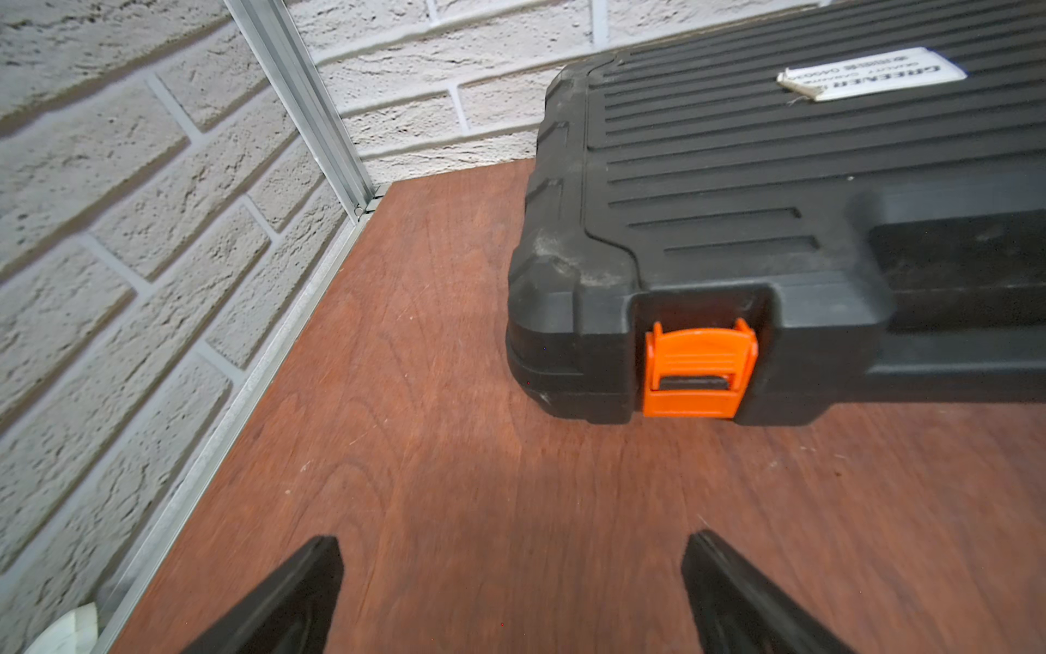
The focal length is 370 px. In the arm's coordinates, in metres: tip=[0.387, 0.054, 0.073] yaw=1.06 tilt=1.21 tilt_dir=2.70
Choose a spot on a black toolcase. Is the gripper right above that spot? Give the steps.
Black toolcase: at (792, 227)
Where the gripper would land: (553, 594)
Offset right in the image ≈ 0.104 m
Offset up in the image ≈ 0.087 m
Image right, in the arm's axes = (cos(yaw), sin(yaw)) = (cos(1.06), sin(1.06)) = (0.489, 0.872)
Image up, in the arm's axes = (-sin(yaw), cos(yaw)) = (-0.872, 0.489)
Move = offset right · image right + offset up · image up = 0.104 · (0.489, 0.872) + 0.087 · (-0.872, 0.489) = (-0.025, 0.133) m
Goal = tip + move = (0.387, 0.054) + (-0.025, 0.133) = (0.362, 0.187) m
Distance to move = √((-0.025)² + 0.133²) = 0.135 m
Lined up (within 0.02 m)? 0.135 ≥ 0.02, so no
